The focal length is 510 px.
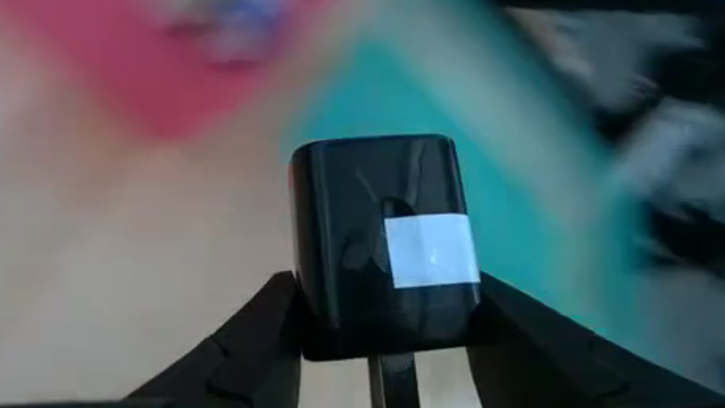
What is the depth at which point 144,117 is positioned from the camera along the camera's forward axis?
0.719 feet

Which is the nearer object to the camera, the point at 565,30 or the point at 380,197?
the point at 380,197

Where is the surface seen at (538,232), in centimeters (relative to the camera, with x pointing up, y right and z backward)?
(-2.3, 14.2, -42.2)

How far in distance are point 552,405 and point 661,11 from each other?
1.687ft

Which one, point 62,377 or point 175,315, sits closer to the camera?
point 62,377

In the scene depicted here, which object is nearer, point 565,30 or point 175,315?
point 175,315

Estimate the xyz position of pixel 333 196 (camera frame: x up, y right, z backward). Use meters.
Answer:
(0.001, -0.005, -0.087)

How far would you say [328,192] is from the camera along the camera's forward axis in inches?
3.43

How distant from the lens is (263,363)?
6.7 cm

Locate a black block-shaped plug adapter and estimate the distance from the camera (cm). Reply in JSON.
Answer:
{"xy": [380, 267], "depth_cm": 8.6}

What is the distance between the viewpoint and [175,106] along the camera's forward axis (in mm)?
224

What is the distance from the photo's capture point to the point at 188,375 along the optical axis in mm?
63

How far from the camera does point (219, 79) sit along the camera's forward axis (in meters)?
0.254

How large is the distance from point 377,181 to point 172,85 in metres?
0.174

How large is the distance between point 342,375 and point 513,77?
0.373 meters

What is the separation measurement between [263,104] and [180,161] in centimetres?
6.6

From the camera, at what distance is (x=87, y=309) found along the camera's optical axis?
18.0cm

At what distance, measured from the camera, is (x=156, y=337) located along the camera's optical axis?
0.192 m
